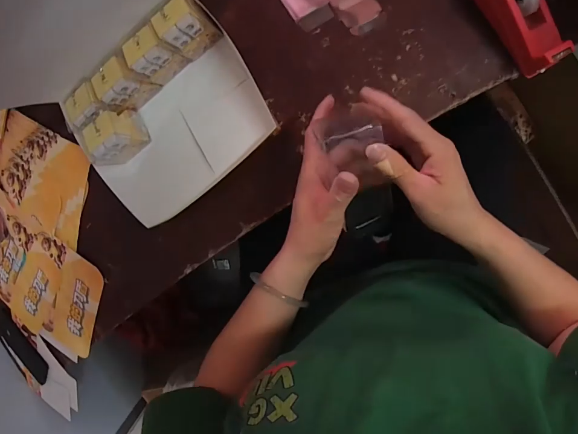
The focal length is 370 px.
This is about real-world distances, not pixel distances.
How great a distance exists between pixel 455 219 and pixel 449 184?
3.1 centimetres

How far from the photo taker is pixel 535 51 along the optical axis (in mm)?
306

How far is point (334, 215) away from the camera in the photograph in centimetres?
31.9

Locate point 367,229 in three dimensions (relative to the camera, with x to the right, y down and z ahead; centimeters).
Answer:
(8.5, 1.3, 39.6)

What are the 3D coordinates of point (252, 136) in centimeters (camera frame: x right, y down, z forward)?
(-4.6, -9.3, 43.2)

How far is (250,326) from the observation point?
0.37m

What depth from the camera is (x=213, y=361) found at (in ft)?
1.27

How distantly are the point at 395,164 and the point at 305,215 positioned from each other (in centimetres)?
9.4

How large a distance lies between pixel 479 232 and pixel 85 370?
97.1cm

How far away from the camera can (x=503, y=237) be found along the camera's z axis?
300 millimetres

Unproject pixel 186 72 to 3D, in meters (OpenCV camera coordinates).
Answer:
(-0.139, -0.180, 0.439)

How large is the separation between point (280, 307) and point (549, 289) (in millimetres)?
274

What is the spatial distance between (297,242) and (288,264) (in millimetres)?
24

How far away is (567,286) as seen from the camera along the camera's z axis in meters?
0.30

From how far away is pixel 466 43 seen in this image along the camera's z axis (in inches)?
14.51

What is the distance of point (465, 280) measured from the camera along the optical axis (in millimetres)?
396

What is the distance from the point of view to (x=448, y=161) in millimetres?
282
